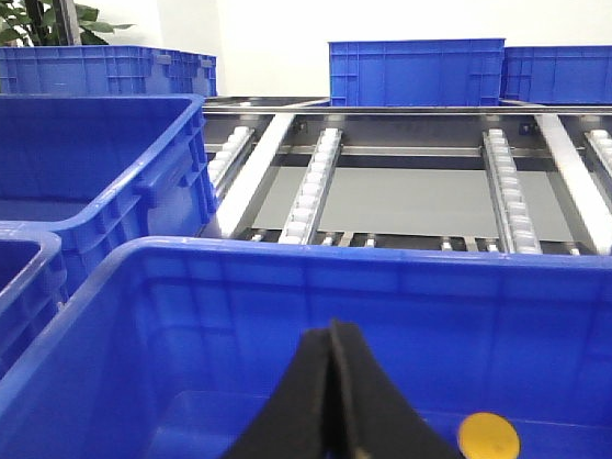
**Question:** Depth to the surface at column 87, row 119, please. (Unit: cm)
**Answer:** 74.2 cm

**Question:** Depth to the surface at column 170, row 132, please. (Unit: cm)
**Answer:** 61.1 cm

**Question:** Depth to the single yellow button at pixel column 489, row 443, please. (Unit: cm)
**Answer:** 35.0 cm

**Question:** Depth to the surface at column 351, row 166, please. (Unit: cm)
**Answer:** 107.2 cm

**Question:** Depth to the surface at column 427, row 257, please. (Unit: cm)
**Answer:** 37.9 cm

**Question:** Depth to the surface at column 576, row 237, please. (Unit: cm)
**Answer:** 69.3 cm

